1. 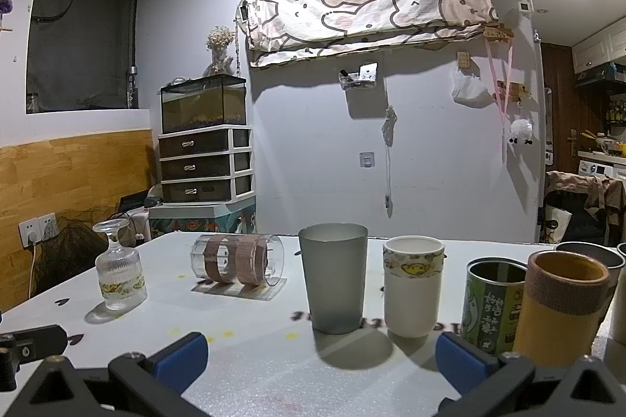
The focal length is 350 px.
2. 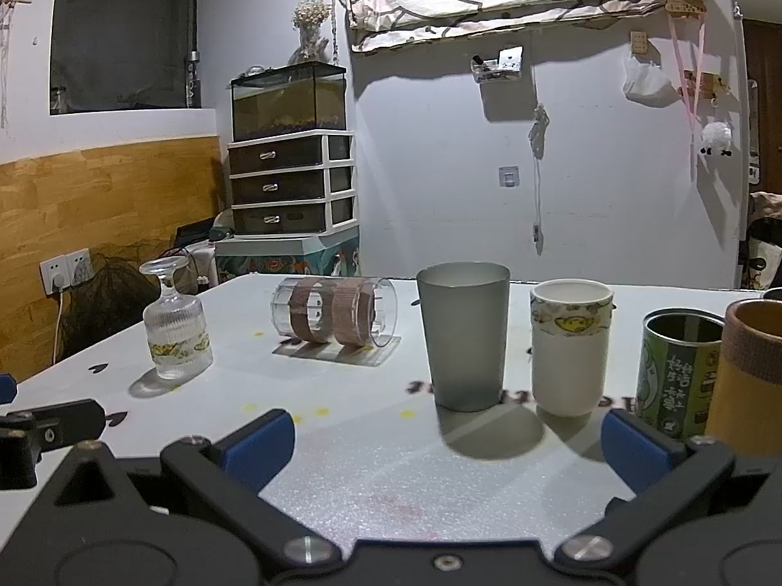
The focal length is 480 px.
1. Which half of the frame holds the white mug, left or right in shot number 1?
right
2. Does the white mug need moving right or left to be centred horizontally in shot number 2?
left
